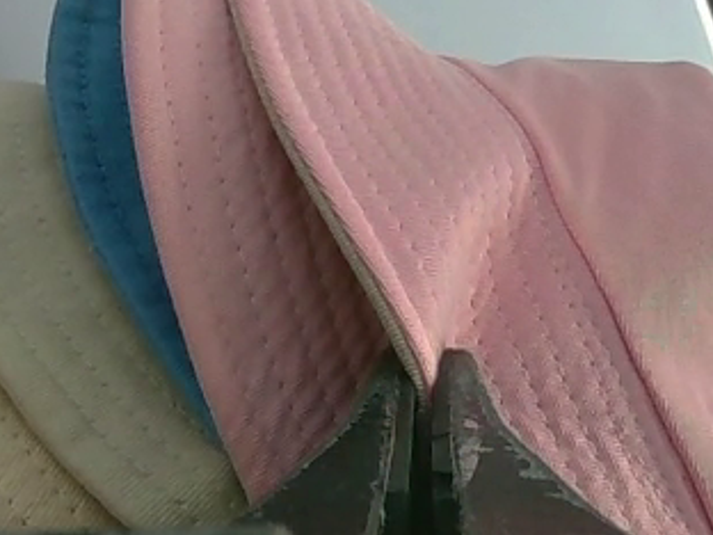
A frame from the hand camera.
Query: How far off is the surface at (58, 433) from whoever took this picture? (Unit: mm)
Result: 132 millimetres
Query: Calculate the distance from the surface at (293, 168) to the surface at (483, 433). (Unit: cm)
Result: 6.0 centimetres
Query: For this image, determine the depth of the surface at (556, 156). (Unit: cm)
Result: 17.4 centimetres
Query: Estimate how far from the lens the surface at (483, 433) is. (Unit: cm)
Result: 10.5 centimetres
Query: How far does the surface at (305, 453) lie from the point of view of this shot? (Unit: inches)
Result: 5.3 inches
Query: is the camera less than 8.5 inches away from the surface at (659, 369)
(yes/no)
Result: yes
